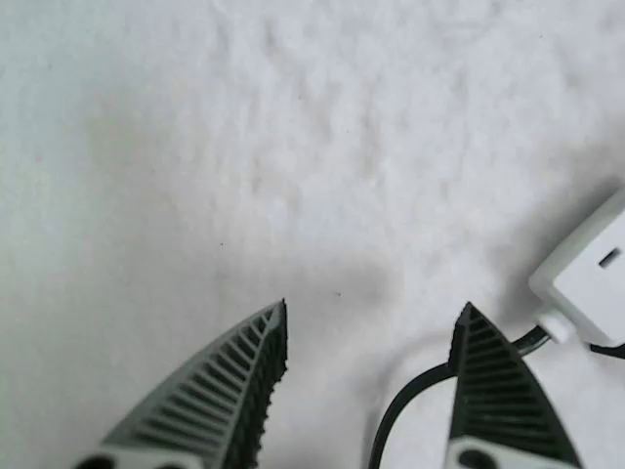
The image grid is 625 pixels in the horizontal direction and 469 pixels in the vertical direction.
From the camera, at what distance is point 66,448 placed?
177mm

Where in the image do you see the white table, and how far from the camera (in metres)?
(245, 147), 0.173 metres

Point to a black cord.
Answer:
(383, 421)

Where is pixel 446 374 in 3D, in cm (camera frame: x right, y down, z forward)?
(4.4, 4.6, 14.6)

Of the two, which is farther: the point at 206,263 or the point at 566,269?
the point at 206,263

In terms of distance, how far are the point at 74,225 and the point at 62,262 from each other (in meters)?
0.02

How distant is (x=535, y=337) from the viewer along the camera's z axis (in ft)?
0.45

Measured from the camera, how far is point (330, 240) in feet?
0.54

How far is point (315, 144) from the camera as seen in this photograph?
168 millimetres

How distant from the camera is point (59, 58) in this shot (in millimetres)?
196

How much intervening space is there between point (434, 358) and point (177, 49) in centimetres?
15.8

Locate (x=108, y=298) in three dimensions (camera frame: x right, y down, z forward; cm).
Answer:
(-8.3, 2.6, 18.0)

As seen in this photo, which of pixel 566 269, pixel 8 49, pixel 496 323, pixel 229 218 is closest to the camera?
pixel 566 269

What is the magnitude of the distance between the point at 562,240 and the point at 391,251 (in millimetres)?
56

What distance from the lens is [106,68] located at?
0.19m

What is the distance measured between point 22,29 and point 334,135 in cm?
15.6

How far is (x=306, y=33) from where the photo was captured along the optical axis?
173 mm

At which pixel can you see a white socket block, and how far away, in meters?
(585,278), 0.127 meters

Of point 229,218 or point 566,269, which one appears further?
point 229,218

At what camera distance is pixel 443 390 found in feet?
0.49
